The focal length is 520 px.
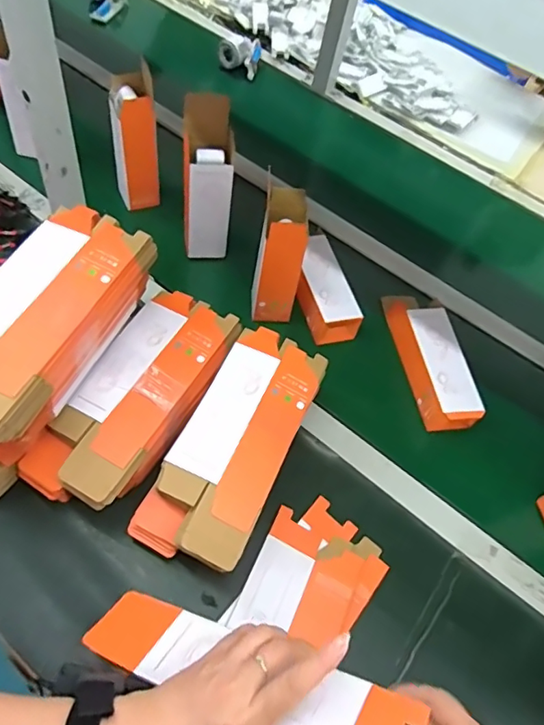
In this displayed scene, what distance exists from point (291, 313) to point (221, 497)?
13.75 inches

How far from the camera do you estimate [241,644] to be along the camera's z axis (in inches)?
14.93

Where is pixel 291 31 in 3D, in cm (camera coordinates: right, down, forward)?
(4.8, -83.5, 129.8)

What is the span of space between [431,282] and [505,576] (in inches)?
18.32

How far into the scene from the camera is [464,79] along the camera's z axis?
130.0cm

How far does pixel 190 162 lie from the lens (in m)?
0.730

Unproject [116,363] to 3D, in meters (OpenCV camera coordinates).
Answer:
(-0.184, 0.001, 0.617)

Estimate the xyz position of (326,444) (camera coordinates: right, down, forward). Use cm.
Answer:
(7.4, 11.2, 72.3)

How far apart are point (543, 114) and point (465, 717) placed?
1355 millimetres

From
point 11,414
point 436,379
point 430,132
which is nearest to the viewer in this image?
point 11,414

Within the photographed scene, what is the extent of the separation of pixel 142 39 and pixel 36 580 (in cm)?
160.2

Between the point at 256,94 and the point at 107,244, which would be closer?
the point at 107,244

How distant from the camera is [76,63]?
111.8 cm

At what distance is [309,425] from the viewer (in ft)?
2.395

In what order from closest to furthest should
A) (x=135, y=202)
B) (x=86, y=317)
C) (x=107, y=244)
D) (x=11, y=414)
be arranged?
1. (x=11, y=414)
2. (x=86, y=317)
3. (x=107, y=244)
4. (x=135, y=202)

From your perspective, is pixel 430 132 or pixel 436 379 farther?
pixel 430 132

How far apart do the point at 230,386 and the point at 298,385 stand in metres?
0.083

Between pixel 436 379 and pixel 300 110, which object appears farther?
pixel 300 110

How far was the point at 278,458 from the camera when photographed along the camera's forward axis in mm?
599

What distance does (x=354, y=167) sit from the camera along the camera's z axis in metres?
1.397

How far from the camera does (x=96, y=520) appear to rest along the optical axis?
0.612 meters

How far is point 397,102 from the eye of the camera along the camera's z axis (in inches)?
46.95

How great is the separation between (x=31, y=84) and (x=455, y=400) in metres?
0.686
